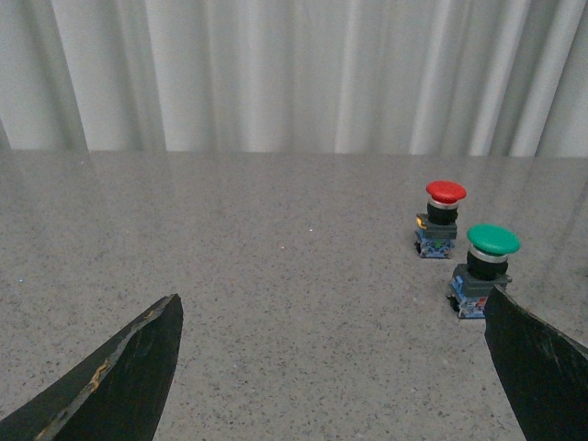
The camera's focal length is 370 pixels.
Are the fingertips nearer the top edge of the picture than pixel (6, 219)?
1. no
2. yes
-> 1. no
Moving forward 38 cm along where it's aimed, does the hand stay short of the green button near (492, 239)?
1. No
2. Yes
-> 1. No
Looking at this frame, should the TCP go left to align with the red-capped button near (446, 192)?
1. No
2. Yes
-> 1. No
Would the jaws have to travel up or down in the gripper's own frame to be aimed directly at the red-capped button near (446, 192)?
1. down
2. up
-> 1. down
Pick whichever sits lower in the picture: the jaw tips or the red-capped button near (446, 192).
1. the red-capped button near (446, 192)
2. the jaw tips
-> 2. the jaw tips
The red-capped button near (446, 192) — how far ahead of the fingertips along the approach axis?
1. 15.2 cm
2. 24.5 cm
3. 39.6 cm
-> 2. 24.5 cm
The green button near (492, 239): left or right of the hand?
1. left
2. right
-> 2. right
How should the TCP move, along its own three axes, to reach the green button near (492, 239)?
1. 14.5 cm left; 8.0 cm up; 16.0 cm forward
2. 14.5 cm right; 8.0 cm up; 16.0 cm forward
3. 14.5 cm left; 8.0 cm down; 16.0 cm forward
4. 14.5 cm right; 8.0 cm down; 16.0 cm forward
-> 4. 14.5 cm right; 8.0 cm down; 16.0 cm forward
